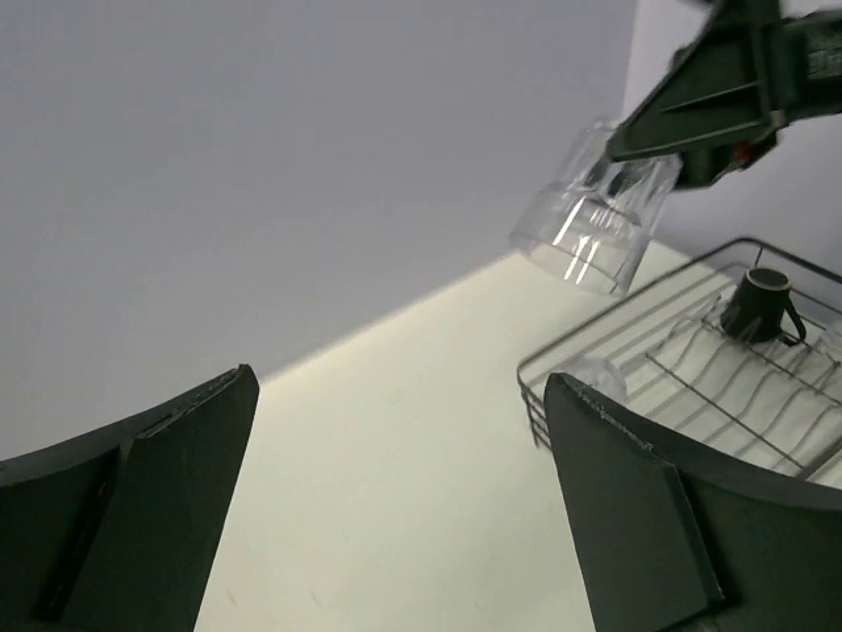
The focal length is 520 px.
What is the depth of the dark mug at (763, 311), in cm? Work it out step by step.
True size ~ 9.3 cm
Opposite edges: (763, 267), (763, 341)
Size in pixels = 341 - 267 = 74 px
Distance from the camera = focal length * true size / size in pixels = 520 * 9.3 / 74 = 65.4 cm
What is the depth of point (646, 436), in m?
0.095
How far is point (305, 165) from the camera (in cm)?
60.9
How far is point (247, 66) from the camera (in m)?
0.521
